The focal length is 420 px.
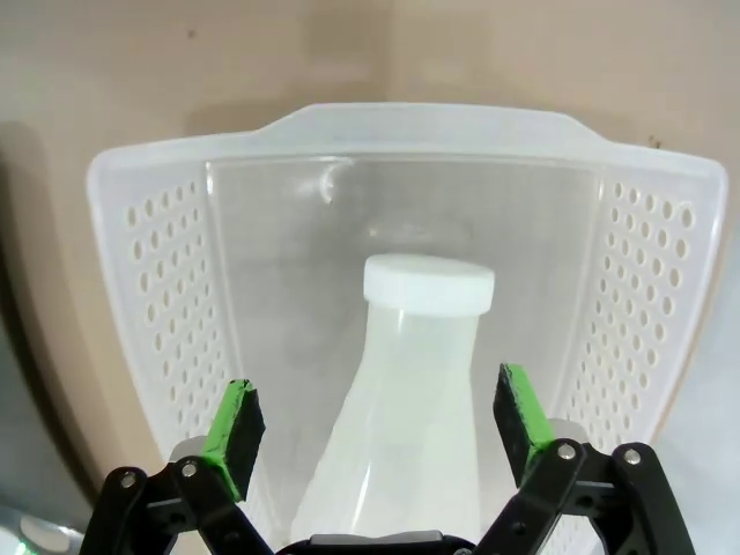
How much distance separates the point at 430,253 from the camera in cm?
19.3

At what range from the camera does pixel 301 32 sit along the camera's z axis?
155mm

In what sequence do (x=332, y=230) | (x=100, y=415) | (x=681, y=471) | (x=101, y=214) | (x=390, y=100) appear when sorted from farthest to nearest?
(x=681, y=471) > (x=100, y=415) > (x=332, y=230) > (x=390, y=100) > (x=101, y=214)

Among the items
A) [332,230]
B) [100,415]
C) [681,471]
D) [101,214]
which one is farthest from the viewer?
[681,471]

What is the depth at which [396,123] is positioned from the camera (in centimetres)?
10.0

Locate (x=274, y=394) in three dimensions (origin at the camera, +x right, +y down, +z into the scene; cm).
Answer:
(-5.4, 6.0, 22.4)

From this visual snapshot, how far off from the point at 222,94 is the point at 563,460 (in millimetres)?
186

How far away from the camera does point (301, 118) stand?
0.327 feet

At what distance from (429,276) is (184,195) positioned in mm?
104

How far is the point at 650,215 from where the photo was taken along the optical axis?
0.15 metres

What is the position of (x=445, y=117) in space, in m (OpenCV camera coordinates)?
(0.019, -0.043, 0.099)

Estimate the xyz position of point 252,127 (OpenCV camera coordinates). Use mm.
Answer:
(-52, -70, 170)

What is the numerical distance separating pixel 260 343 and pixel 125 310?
93 mm

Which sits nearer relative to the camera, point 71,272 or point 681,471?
point 71,272

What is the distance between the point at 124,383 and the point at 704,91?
38.3 centimetres

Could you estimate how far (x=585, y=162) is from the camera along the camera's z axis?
17.4 centimetres

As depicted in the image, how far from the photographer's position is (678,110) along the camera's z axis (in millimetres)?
164

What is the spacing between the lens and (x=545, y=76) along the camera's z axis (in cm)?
16.2

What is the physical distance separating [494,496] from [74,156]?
34.1cm

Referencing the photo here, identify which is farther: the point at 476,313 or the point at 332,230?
the point at 332,230

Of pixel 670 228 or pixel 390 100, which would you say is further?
pixel 390 100

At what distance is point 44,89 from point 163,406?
0.18 metres

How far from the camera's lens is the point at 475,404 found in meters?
0.23
